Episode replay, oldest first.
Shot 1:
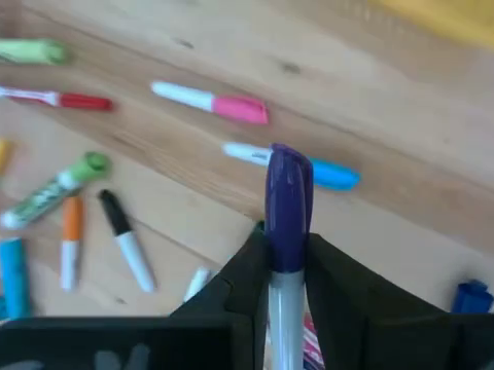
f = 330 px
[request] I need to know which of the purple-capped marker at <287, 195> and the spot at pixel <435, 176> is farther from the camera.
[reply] The spot at pixel <435, 176>.
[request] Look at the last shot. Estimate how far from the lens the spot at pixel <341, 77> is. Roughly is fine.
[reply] 8 in.
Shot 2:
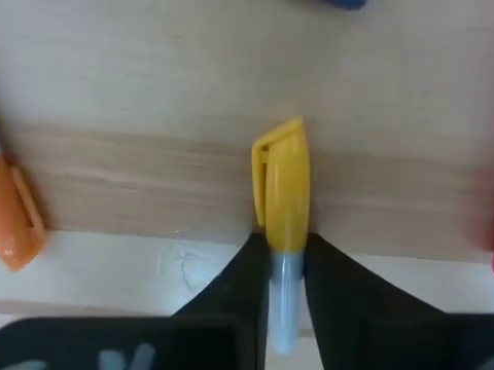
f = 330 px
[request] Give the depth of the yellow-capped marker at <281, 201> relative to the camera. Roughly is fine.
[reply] 4 in.
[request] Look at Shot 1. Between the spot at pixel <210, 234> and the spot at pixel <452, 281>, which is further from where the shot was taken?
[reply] The spot at pixel <210, 234>.
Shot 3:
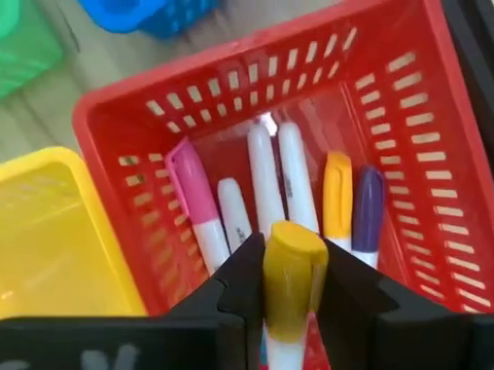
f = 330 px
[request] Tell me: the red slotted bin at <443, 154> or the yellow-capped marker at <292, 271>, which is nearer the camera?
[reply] The yellow-capped marker.
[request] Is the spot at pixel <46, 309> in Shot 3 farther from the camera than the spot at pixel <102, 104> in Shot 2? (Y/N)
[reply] Y.
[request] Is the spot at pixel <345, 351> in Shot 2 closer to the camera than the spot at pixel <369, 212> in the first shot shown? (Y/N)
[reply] Y.
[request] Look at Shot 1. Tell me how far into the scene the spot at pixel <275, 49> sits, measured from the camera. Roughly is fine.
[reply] 8 in.
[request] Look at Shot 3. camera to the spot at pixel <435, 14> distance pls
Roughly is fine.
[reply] 4 in.
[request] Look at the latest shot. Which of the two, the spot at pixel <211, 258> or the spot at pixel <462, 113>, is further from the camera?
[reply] The spot at pixel <211, 258>.
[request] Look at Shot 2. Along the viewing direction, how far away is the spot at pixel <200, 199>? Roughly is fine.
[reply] 4 in.
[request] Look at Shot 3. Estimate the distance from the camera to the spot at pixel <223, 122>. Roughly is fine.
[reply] 6 in.
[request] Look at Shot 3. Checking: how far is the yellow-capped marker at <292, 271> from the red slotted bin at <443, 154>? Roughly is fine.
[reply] 3 in.
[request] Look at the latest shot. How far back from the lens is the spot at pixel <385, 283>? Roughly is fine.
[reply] 3 in.
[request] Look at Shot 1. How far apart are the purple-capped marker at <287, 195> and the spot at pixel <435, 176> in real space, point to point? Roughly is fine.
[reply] 5 in.
